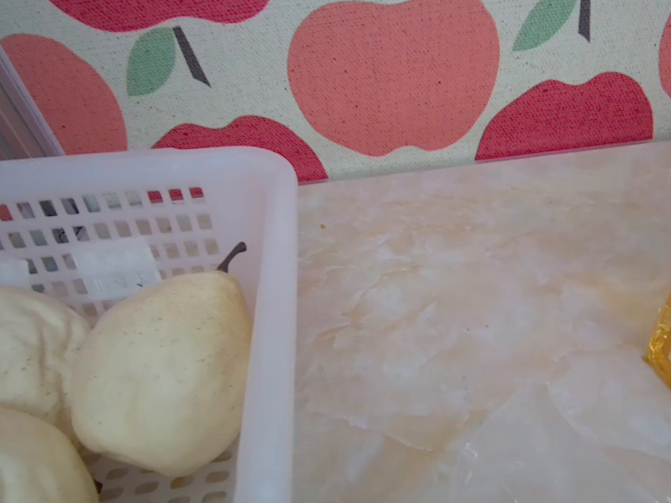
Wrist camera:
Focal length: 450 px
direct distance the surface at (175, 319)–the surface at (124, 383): 0.027 m.
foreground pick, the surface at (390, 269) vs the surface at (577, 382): The surface at (577, 382).
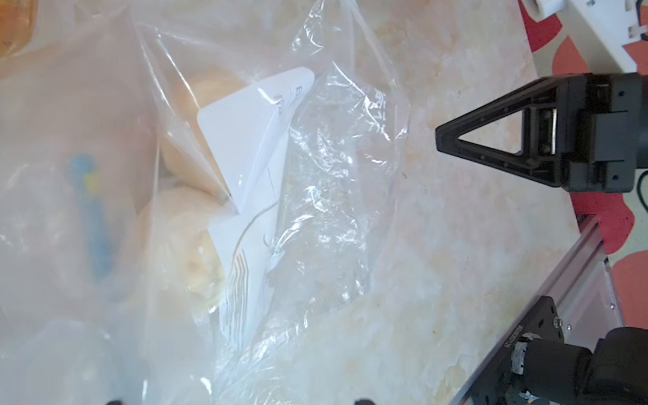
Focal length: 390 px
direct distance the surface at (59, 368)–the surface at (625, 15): 0.382 m.
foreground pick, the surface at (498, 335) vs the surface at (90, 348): The surface at (90, 348).
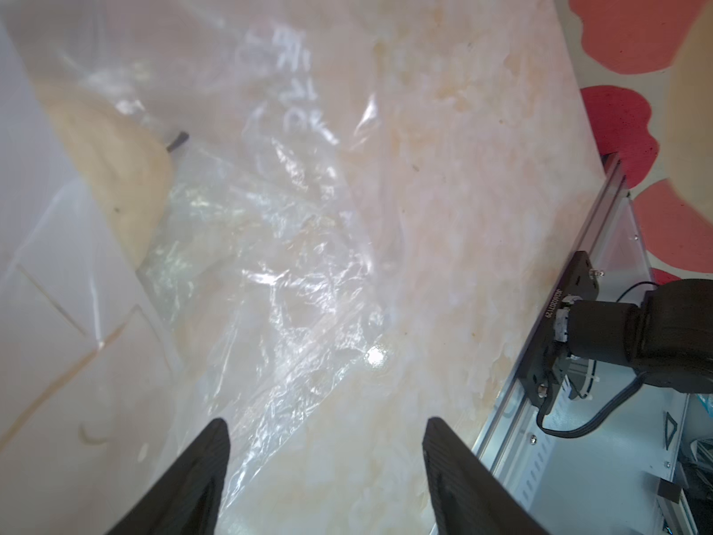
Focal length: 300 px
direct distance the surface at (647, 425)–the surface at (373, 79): 0.719 m.
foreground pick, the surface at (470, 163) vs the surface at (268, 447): The surface at (268, 447).
